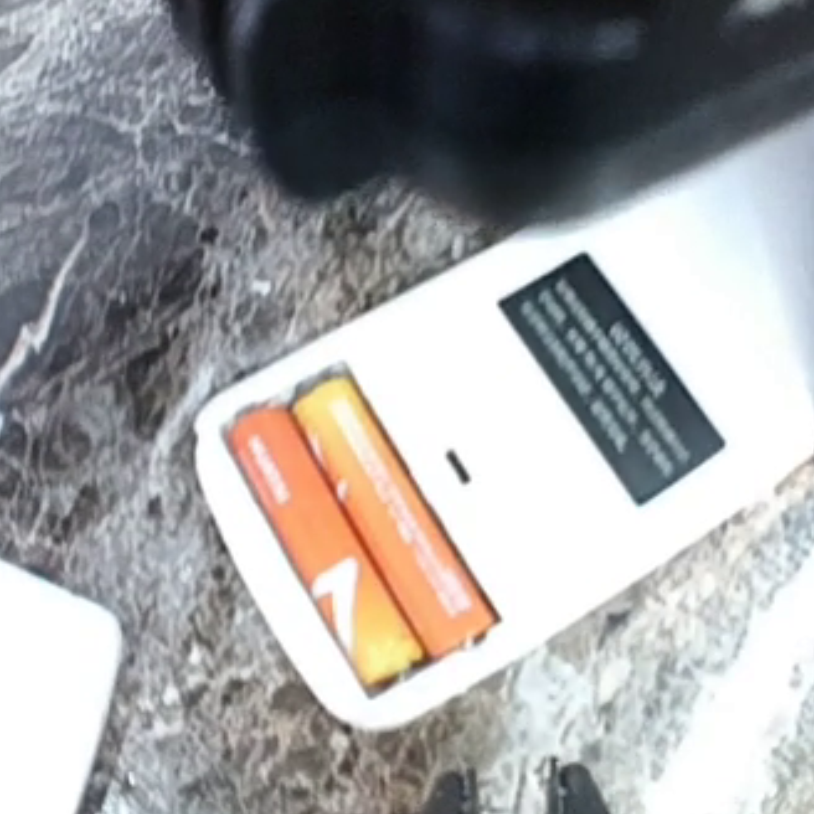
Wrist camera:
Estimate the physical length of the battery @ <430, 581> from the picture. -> 1.7 inches.
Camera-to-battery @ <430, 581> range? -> 4.5 inches.
